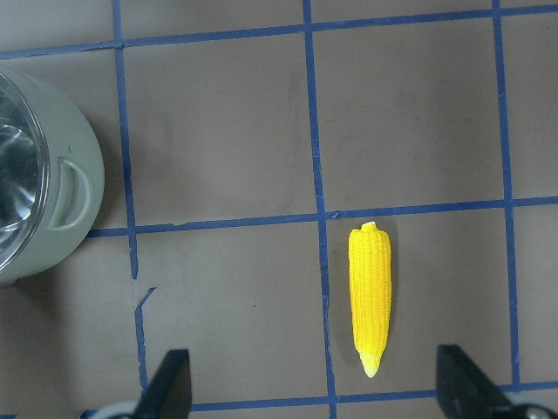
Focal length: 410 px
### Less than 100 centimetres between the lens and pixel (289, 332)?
yep

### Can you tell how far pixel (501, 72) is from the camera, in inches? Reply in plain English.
From where the picture was taken, pixel (501, 72) is about 19.8 inches away.

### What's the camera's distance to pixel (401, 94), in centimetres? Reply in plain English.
The depth of pixel (401, 94) is 50.6 centimetres.

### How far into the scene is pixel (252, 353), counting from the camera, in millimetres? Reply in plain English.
The camera sees pixel (252, 353) at a depth of 522 millimetres.

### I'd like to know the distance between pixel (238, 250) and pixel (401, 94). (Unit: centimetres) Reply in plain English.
Straight-line distance, pixel (238, 250) to pixel (401, 94): 28.3 centimetres.

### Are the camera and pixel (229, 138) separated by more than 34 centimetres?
yep

